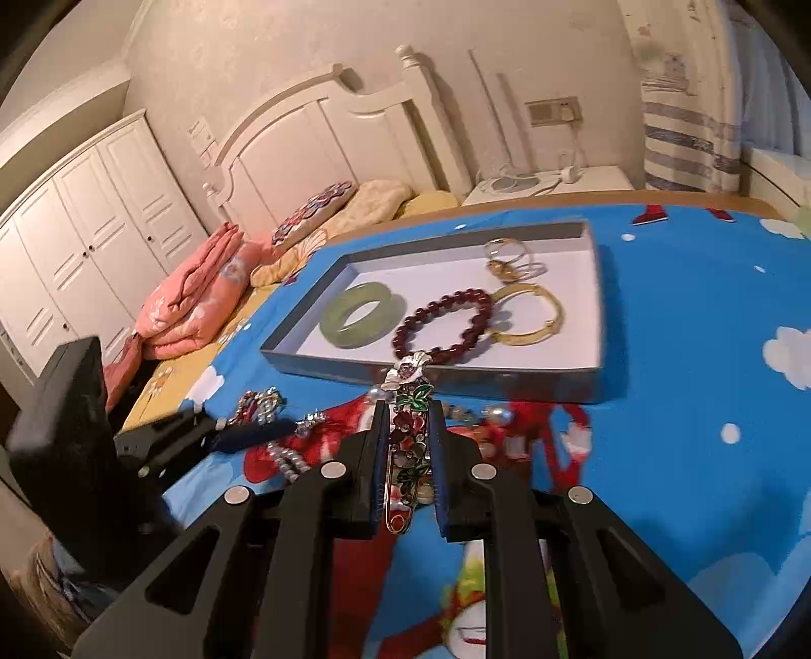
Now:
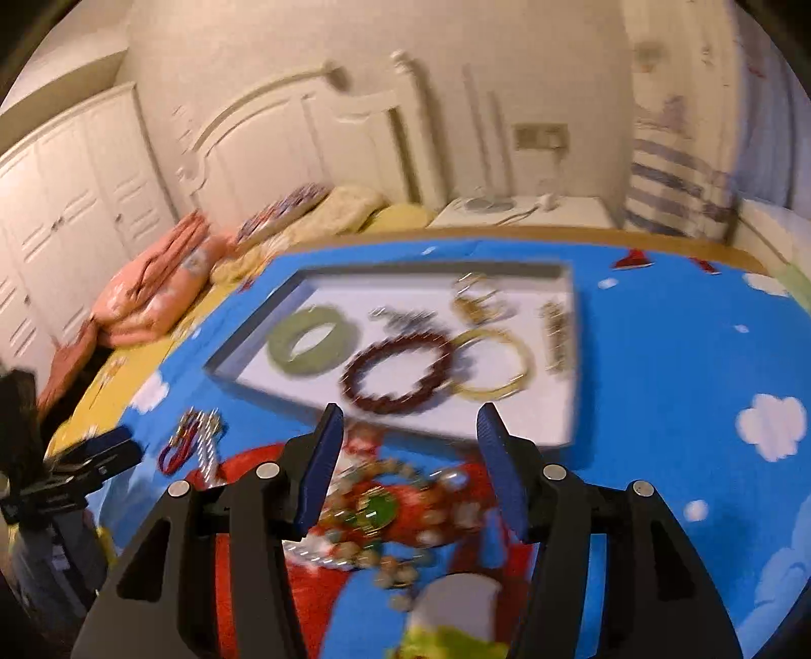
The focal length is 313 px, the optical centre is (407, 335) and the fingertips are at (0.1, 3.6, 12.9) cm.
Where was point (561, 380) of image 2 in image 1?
[590, 322]
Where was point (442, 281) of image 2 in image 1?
[476, 249]
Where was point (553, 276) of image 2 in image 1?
[578, 233]
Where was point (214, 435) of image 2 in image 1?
[274, 409]
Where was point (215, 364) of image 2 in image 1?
[271, 346]
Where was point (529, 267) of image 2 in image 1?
[557, 226]
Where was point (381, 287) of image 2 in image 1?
[421, 261]
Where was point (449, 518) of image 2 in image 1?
[501, 451]
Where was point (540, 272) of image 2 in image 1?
[567, 230]
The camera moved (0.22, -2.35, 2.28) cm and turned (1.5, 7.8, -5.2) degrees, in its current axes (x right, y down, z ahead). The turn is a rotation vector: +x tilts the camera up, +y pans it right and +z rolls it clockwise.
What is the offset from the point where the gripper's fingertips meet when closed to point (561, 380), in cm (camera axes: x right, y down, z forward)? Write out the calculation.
In image 1: (590, 322)
Lens distortion: too large to triangulate
Depth by eye: about 18.6 cm
Right of the camera: about 10.0 cm
Down from the camera: about 3.0 cm
Offset = (right, down, depth) - fingertips = (10.0, 3.0, 18.6) - (0.1, 3.6, 12.9) = (9.9, -0.6, 5.7) cm
If I closed now, would that point be between the fingertips? no
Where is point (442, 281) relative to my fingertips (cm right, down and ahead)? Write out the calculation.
In image 1: (476, 249)
Lens distortion: too large to triangulate
Depth by eye: about 29.3 cm
Right of the camera = (x - centre x) * depth / focal length = (442 - 407) * 29.3 / 313 = 3.3 cm
Down from the camera = (y - centre y) * depth / focal length = (281 - 335) * 29.3 / 313 = -5.1 cm
Offset = (right, down, depth) - fingertips = (3.3, -5.1, 29.3) - (0.1, 3.6, 12.9) = (3.2, -8.7, 16.4) cm
If I closed now, would that point be between the fingertips? no
